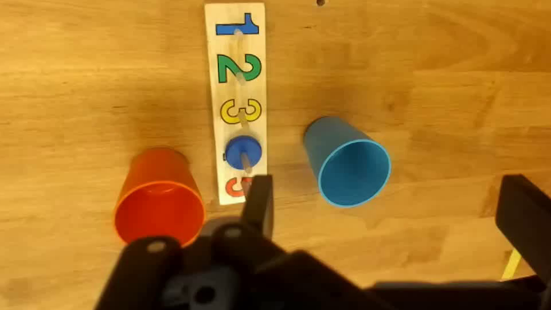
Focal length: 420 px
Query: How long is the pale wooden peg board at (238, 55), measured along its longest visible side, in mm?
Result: about 215 mm
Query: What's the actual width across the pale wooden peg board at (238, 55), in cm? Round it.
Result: about 5 cm
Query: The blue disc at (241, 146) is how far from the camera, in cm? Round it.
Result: about 43 cm
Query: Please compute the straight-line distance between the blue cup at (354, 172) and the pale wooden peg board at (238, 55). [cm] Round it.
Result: about 17 cm
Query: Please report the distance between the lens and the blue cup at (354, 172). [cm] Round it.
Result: about 46 cm
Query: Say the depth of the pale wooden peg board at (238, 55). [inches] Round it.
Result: about 16 in
